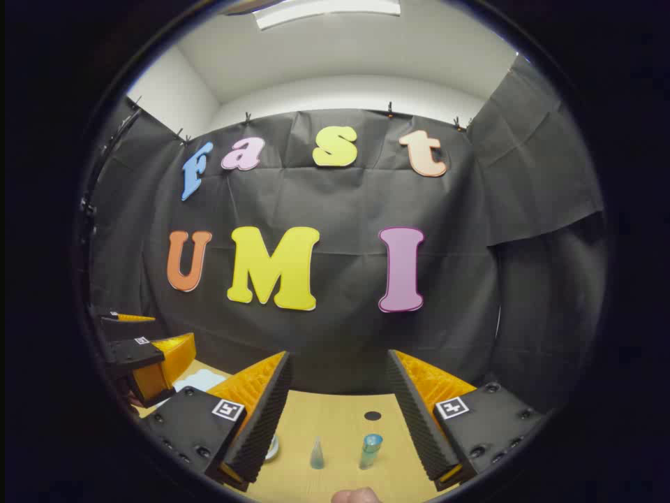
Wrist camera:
### If I'm looking through this camera, how far away is the spot at pixel (299,126), in centimetres?
92.9

### Need depth of the spot at pixel (346,135) from the camera. I need it in centimetres.
89.7

### Camera distance of the spot at pixel (407,110), in centimetres?
96.7

### Looking at this photo, is the spot at pixel (365,432) or the spot at pixel (443,166) farther from where the picture was taken?
spot at pixel (443,166)

### What's the z-distance of the spot at pixel (248,274) from the camera, in centimetres?
82.5

### How far off is the spot at pixel (220,302) from whoever took this picture, in centimetres?
83.4

